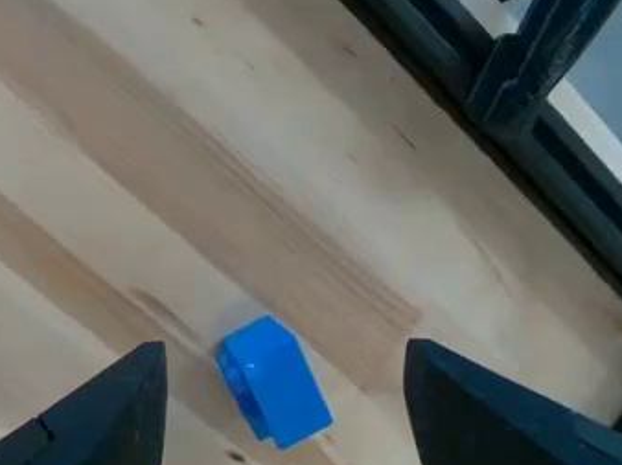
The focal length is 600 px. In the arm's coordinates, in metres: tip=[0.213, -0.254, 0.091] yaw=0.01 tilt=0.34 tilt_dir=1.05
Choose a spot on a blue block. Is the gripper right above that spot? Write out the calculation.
Blue block: pixel (267, 374)
Spot straight below the gripper: (210, 296)
Offset right in the image ≈ 0.013 m
Offset up in the image ≈ -0.020 m
Image right, in the arm's axes = (cos(yaw), sin(yaw)) = (cos(0.01), sin(0.01)) = (1.000, 0.010)
Image up, in the arm's axes = (-sin(yaw), cos(yaw)) = (-0.010, 1.000)
Move = offset right × image right + offset up × image up = 0.013 × (1.000, 0.010) + (-0.020) × (-0.010, 1.000) = (0.013, -0.020) m
Target = tip + move = (0.213, -0.254) + (0.013, -0.020) = (0.226, -0.274) m
Length of the move = √(0.013² + (-0.020)²) = 0.024 m
Lined up (within 0.02 m)? 0.024 ≥ 0.02, so no
